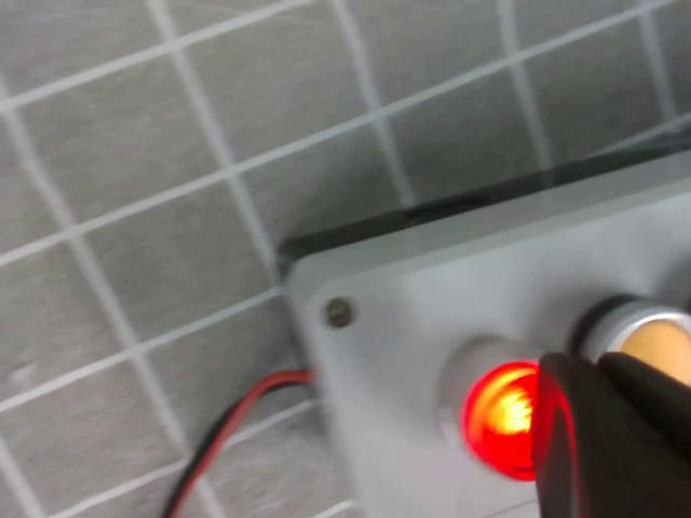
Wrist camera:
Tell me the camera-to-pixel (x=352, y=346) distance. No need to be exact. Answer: About 14 centimeters.
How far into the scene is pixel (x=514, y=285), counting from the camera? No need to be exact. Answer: About 14 centimeters.
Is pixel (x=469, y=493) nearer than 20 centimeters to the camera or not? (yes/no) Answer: Yes.
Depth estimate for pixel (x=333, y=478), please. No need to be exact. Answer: About 22 centimeters.
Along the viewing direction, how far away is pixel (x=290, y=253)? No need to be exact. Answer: About 20 centimeters.
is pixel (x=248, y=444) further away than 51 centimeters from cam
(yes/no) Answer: No.
